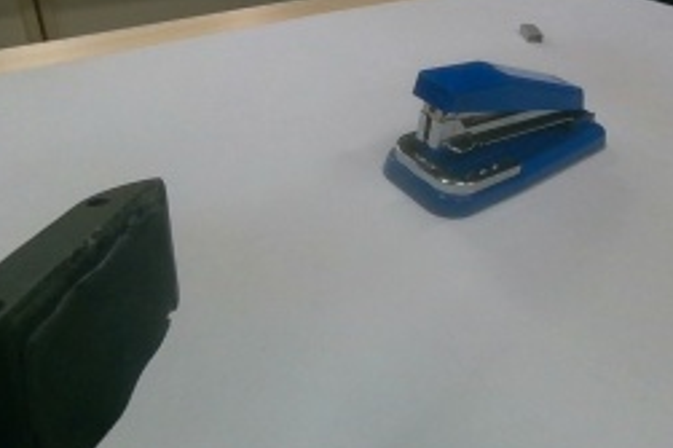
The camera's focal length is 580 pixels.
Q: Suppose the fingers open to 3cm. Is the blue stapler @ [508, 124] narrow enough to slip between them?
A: no
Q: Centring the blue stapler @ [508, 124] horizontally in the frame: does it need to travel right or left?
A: left
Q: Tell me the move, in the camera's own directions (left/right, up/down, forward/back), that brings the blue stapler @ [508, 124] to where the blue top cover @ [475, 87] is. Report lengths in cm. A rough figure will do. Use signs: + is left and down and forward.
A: 2, -2, -3
